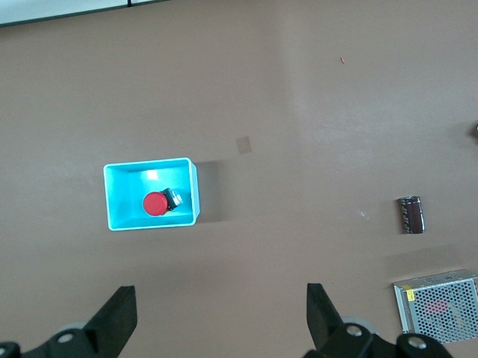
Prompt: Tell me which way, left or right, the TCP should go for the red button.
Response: left

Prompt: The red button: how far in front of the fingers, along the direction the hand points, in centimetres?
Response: 28.7

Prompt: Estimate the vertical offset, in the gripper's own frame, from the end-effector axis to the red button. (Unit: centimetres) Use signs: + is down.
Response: -0.4

